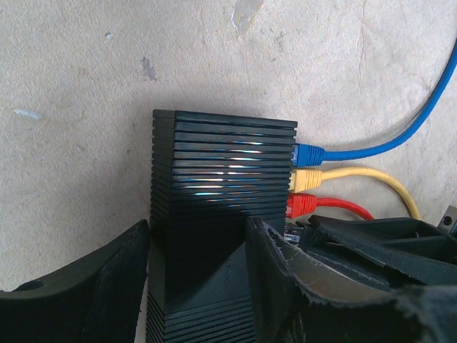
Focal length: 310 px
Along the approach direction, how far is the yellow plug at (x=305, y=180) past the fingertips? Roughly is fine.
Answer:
approx. 3 centimeters
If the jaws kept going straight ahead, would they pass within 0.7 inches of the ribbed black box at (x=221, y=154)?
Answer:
no
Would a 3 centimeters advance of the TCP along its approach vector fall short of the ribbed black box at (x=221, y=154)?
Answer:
no
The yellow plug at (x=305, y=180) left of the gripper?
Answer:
no
